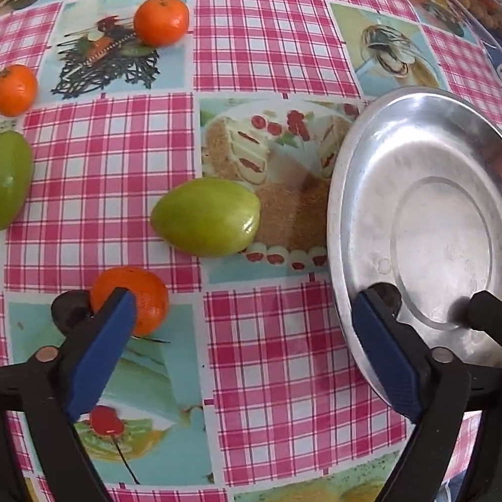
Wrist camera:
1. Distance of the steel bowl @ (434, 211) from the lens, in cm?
19.5 cm
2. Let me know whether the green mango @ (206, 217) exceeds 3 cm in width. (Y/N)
Y
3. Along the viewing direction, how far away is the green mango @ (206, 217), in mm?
137 mm
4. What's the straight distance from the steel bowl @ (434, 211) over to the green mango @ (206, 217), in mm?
168 mm
